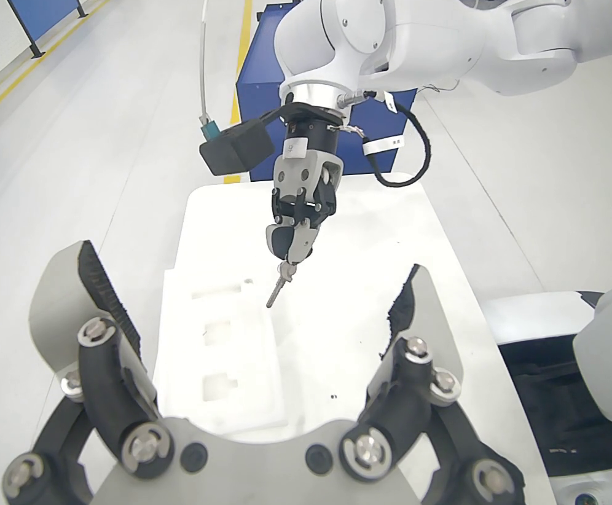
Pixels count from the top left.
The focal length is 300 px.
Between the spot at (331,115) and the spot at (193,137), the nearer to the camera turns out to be the spot at (331,115).
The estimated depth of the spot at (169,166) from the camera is 1.71 metres.
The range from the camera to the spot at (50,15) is 2.98 metres.
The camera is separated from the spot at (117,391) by 0.07 metres.
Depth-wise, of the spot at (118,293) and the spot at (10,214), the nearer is the spot at (118,293).
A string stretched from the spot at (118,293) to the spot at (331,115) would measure 1.31 metres.
